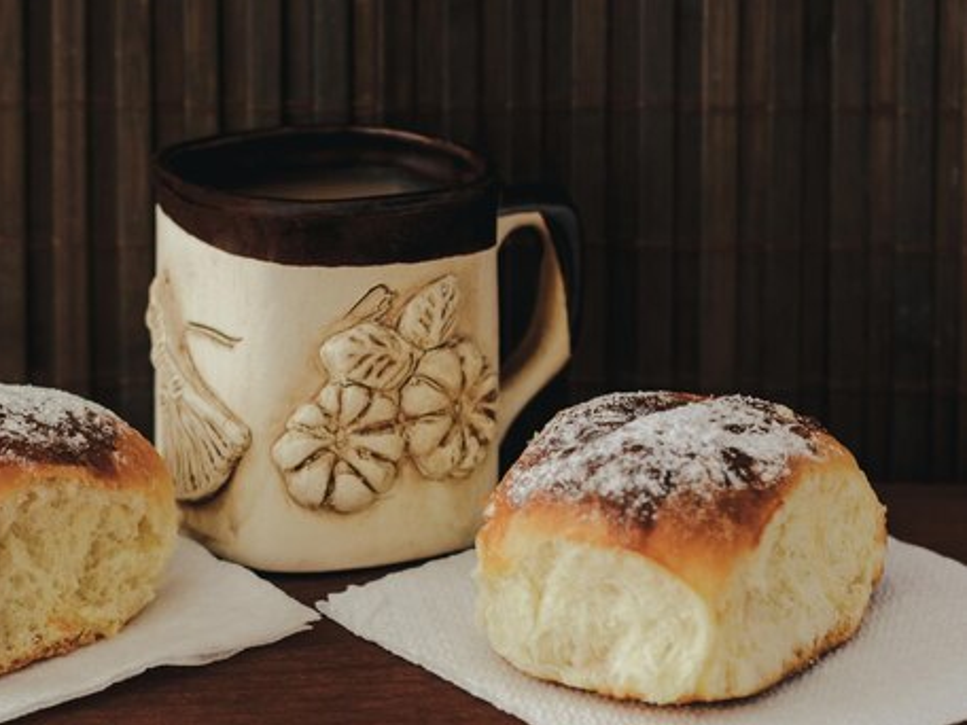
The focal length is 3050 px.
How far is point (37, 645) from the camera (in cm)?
69.1
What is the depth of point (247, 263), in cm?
73.6
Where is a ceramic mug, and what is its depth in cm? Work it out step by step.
Pixel: (342, 340)
Opposite edges: (312, 569), (367, 128)
Apparent size = sqrt((367 - 312)^2 + (569 - 128)^2) = 444 px
True size ≈ 10.9 cm
Distance = focal length * true size / apparent size = 3050 * 10.9 / 444 = 74.9 cm
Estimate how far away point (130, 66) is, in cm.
82.9
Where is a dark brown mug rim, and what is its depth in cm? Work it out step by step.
Pixel: (331, 219)
Opposite edges: (157, 189), (493, 206)
Apparent size = sqrt((493 - 157)^2 + (206 - 189)^2) = 336 px
True size ≈ 8.1 cm
Distance = focal length * true size / apparent size = 3050 * 8.1 / 336 = 73.5 cm
